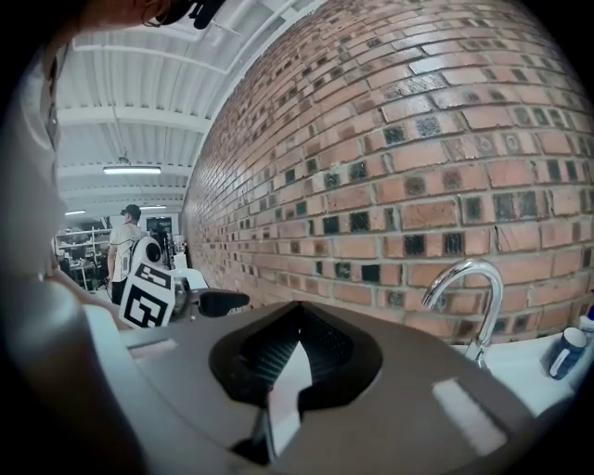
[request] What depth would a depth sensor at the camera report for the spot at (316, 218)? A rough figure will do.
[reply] The camera is 399 mm from the spot at (316, 218).
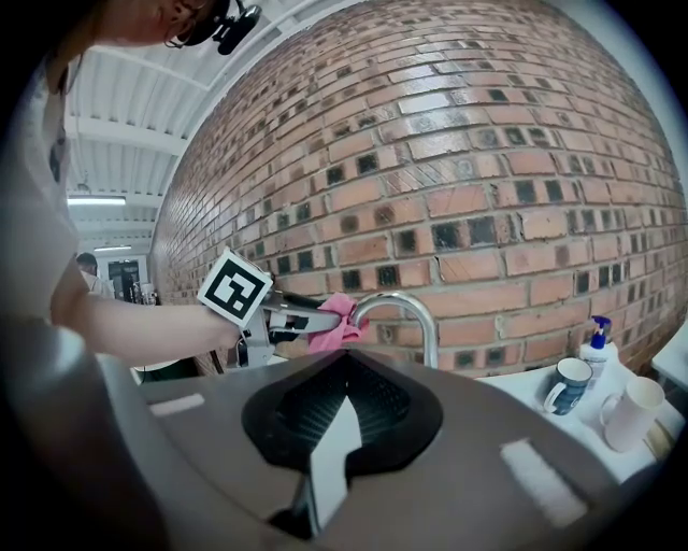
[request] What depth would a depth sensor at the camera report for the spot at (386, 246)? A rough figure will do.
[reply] The camera is 310 mm from the spot at (386, 246).
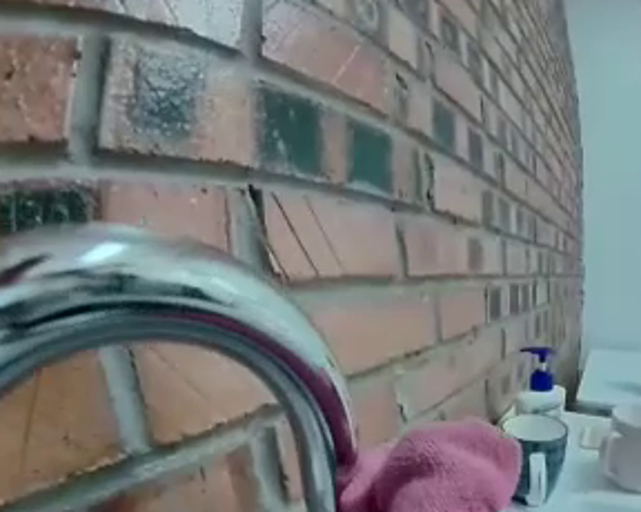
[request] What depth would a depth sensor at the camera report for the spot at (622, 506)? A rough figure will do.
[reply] The camera is 197 mm from the spot at (622, 506).
